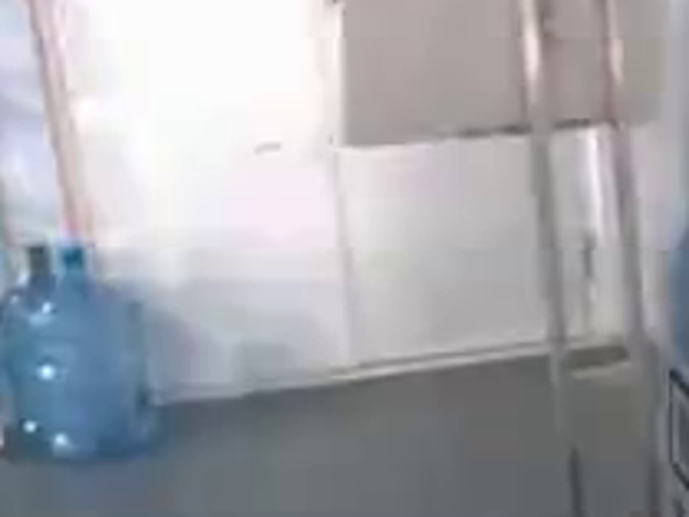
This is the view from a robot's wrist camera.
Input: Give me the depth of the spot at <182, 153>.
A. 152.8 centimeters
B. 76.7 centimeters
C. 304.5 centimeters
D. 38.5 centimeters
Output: C. 304.5 centimeters
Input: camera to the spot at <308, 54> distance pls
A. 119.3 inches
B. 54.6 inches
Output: A. 119.3 inches
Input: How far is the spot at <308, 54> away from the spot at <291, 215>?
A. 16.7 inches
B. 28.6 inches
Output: A. 16.7 inches
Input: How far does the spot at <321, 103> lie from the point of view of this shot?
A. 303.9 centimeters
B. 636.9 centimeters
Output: A. 303.9 centimeters
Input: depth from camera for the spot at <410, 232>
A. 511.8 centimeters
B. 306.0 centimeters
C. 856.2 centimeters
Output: B. 306.0 centimeters
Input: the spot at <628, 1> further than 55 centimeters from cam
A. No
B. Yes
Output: B. Yes
